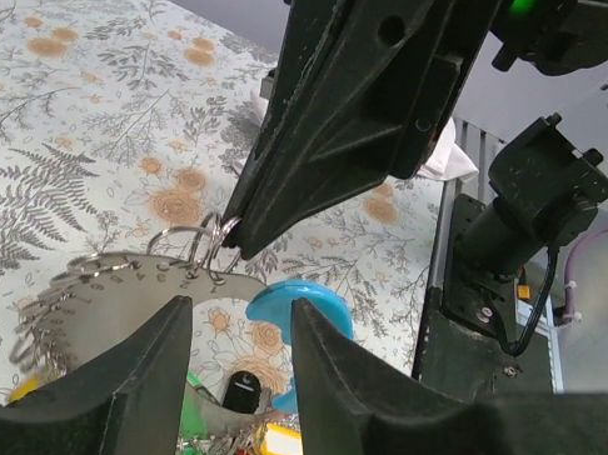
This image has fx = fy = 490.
Placing a thin print of this photo face down on a lightbox and looking down through the paper, which side would the cloth at (63, 113) appear on: left or right?
=> right
Would taping a card over the left half of the image leave the cloth at (63, 113) mostly uncovered?
=> no
